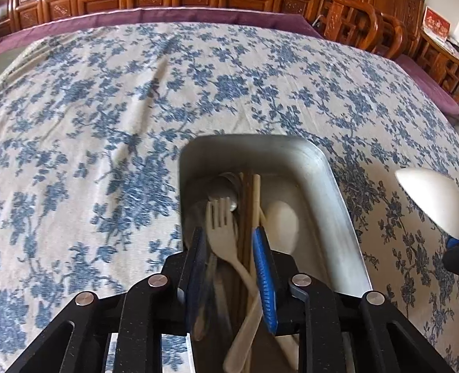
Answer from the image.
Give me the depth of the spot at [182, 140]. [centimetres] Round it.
Approx. 26 centimetres.
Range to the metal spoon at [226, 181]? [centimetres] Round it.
Approx. 23 centimetres.
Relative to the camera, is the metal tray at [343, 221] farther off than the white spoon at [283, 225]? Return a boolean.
False
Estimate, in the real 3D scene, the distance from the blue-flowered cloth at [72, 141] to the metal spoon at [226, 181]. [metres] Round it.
Approx. 0.18 metres.
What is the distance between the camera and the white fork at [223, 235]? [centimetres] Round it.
Approx. 19 centimetres.
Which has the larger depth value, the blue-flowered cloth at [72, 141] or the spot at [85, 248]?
The blue-flowered cloth at [72, 141].
